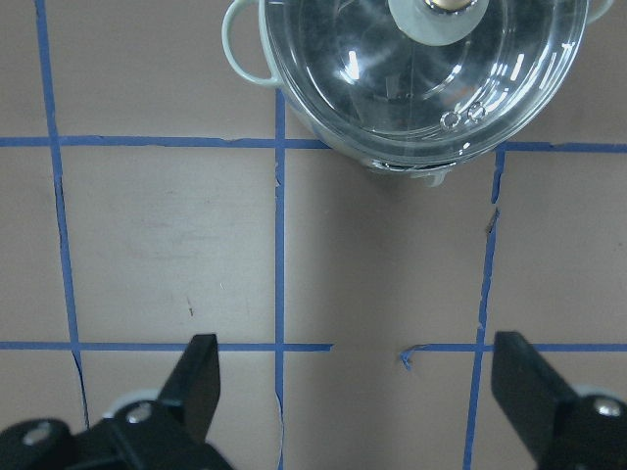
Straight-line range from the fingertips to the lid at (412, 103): 330 millimeters.
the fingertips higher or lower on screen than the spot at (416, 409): Higher.
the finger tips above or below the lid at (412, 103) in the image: Below.
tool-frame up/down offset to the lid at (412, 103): Up: 103 millimeters.
